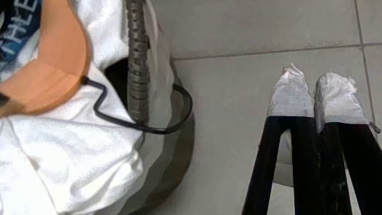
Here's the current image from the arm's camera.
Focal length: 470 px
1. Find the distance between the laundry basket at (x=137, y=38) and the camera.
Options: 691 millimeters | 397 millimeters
397 millimeters
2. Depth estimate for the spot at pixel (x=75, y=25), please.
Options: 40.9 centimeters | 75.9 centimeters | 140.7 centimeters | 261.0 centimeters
40.9 centimeters
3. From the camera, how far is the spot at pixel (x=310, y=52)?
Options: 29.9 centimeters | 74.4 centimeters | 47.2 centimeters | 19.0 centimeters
74.4 centimeters
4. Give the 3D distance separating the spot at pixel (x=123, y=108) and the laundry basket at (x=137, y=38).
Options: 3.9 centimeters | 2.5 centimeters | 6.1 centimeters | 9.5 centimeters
6.1 centimeters
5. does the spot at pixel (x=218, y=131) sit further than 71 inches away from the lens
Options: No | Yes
No
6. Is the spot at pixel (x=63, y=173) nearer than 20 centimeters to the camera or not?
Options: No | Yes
No
